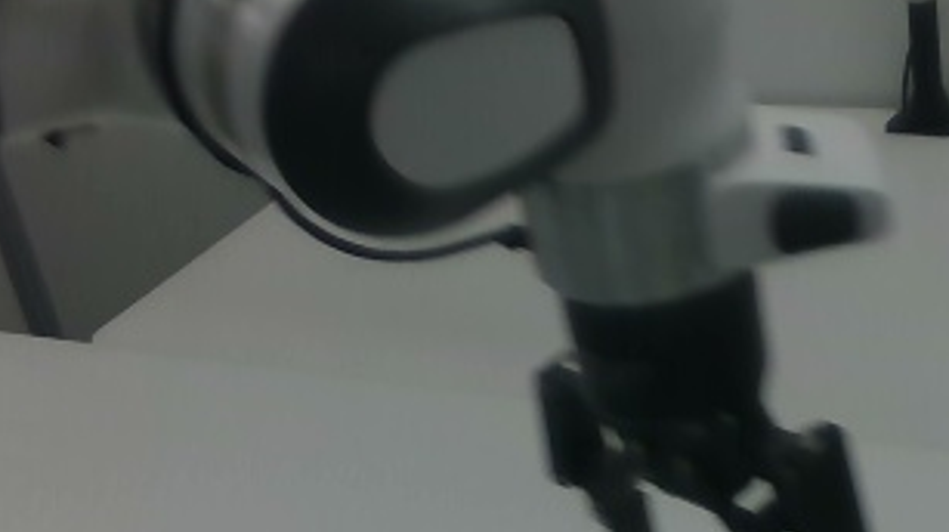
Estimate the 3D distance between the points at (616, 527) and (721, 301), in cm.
15.0
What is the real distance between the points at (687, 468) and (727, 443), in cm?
2.1
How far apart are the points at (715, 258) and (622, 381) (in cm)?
6.1
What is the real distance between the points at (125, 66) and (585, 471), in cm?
25.2
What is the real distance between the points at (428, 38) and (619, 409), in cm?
18.5
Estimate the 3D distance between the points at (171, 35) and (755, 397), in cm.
24.0
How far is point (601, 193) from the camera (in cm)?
62.4
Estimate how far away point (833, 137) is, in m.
0.663
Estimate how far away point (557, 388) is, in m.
0.754
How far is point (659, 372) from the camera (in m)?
0.671
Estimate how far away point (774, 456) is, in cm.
69.4
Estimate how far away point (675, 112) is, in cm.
61.5
